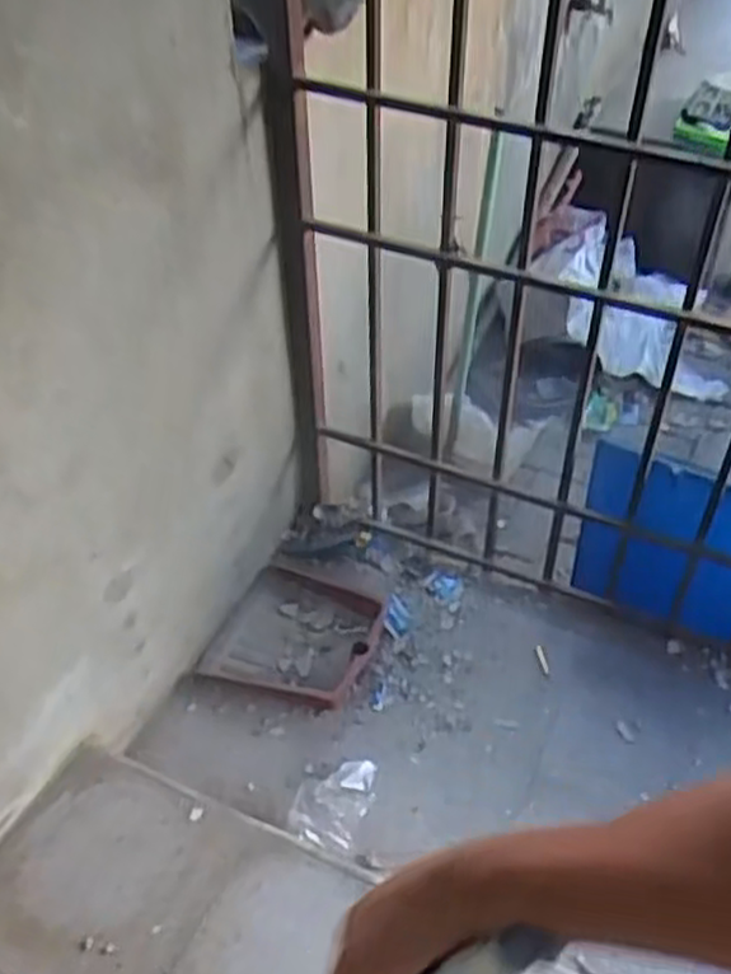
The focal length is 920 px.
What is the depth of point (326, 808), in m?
1.365
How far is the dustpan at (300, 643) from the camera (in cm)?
159.5
